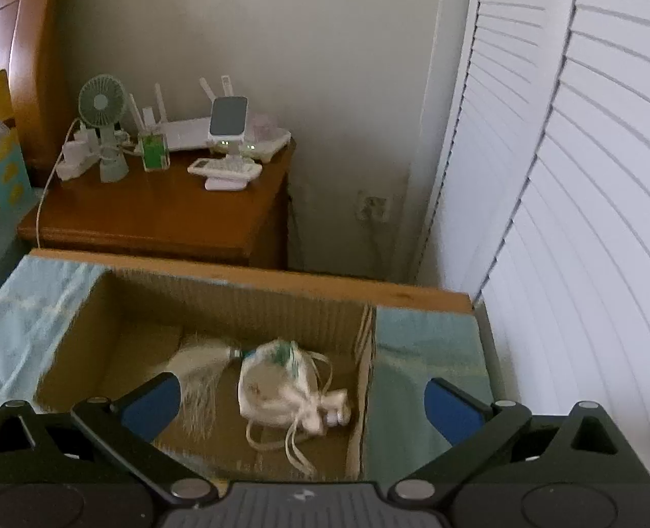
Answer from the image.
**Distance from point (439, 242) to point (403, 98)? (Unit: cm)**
32.2

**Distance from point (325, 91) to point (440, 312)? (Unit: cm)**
58.8

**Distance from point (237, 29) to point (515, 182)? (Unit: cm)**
64.7

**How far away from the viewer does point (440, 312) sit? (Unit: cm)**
36.8

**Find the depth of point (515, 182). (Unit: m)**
0.341

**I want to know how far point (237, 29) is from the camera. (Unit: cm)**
67.6

